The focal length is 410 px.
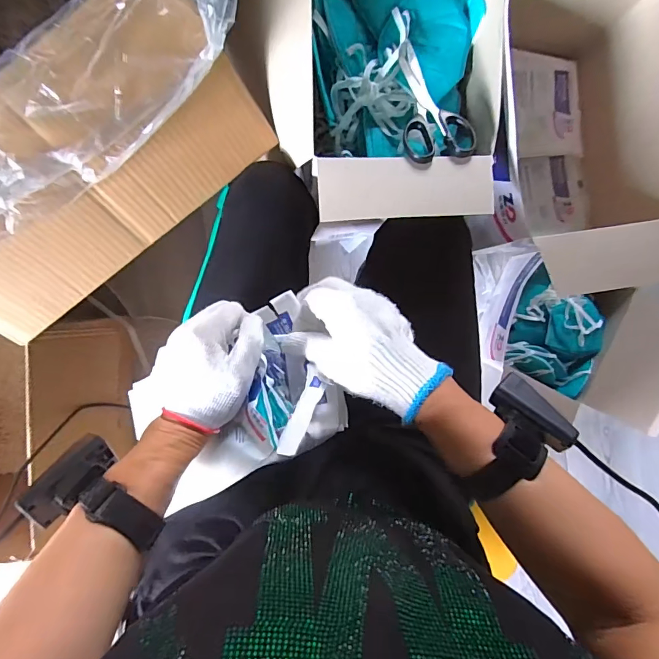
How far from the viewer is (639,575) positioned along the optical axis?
0.266m

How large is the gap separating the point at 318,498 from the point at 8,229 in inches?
16.10

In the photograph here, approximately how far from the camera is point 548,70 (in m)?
0.584

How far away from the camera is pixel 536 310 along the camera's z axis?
0.872 metres

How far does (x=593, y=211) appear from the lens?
599 millimetres

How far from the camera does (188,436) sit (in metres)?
0.340

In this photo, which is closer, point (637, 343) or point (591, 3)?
point (591, 3)

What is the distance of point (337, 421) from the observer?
1.195 ft

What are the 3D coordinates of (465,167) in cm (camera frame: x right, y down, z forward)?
(14.3, -17.0, 43.1)

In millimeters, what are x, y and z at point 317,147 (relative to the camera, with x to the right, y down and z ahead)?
(-16, -248, 560)

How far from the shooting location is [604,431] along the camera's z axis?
1109 mm

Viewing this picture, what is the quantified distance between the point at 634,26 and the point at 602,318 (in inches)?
21.83

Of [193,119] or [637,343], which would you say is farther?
[637,343]

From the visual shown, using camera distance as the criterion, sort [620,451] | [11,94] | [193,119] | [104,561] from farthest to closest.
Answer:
[620,451] > [193,119] > [11,94] > [104,561]

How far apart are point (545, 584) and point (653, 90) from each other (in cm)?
55.2

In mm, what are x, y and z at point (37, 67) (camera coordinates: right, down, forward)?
(-256, -229, 359)

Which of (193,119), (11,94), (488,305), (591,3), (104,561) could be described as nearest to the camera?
(104,561)

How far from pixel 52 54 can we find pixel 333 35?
0.921 feet

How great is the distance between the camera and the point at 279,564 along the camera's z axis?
219mm

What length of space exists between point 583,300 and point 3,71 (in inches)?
38.01

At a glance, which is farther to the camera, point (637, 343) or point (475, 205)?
point (637, 343)

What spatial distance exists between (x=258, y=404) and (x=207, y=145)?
298 millimetres

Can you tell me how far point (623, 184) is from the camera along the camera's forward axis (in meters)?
0.550
